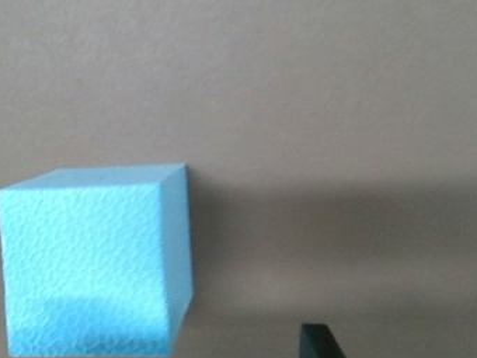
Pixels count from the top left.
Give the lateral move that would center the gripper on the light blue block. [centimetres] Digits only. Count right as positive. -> -1.8
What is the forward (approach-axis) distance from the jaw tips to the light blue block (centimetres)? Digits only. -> 2.1
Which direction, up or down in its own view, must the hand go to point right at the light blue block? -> up
